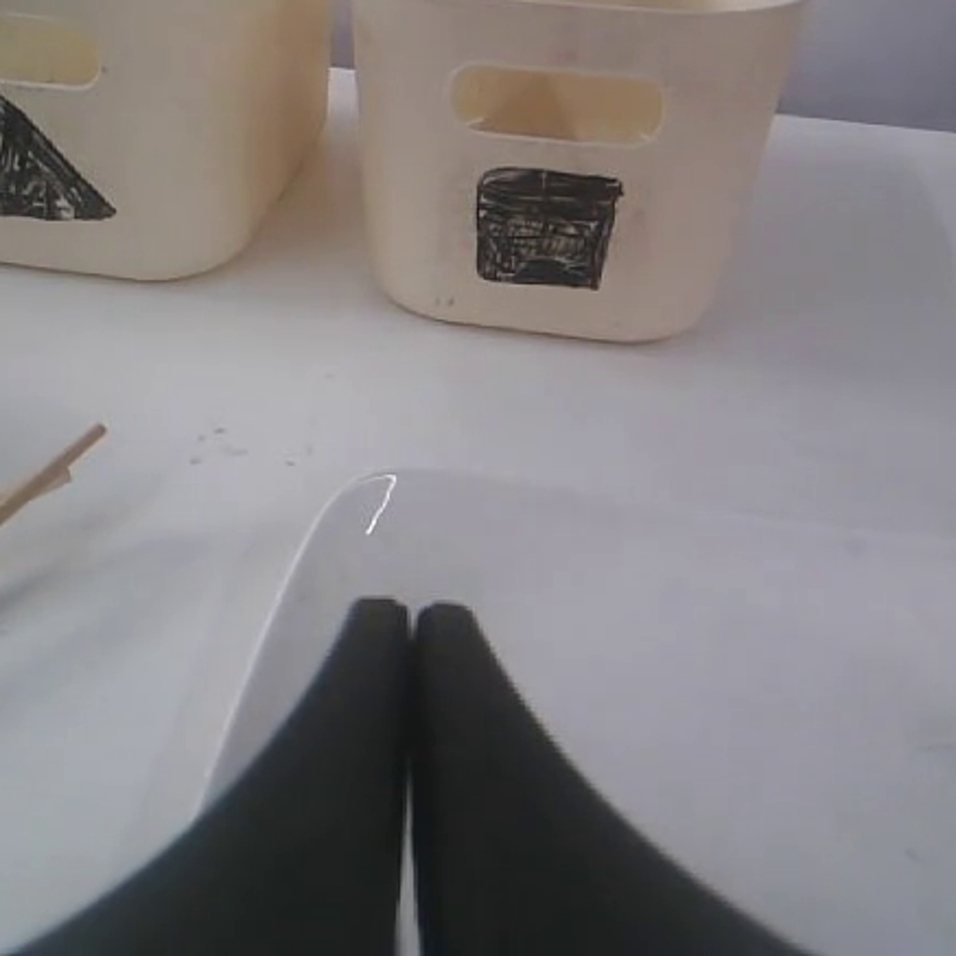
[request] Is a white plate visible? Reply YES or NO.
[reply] YES.
